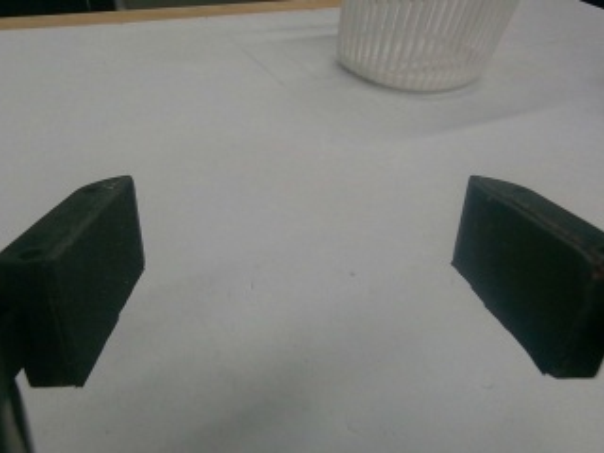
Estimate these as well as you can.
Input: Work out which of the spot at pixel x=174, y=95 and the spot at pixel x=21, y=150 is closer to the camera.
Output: the spot at pixel x=21, y=150
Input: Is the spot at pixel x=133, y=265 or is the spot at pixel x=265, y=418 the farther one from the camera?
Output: the spot at pixel x=265, y=418
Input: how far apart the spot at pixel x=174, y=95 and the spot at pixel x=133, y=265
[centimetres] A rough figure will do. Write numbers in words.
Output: twenty centimetres
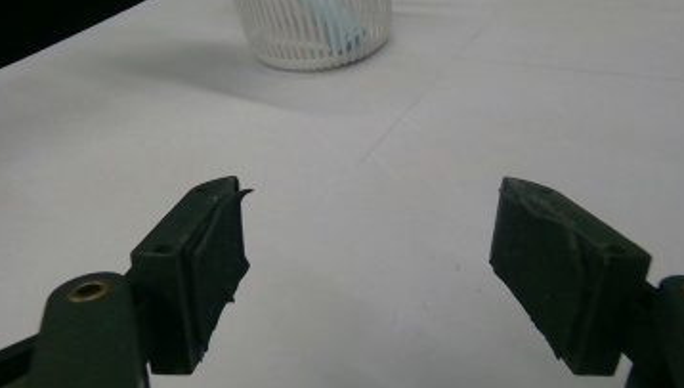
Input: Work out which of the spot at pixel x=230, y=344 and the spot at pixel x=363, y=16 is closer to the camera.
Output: the spot at pixel x=230, y=344
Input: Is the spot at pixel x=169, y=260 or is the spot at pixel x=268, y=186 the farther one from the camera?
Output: the spot at pixel x=268, y=186
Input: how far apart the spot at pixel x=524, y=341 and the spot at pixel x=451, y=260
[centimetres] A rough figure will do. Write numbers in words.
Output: four centimetres
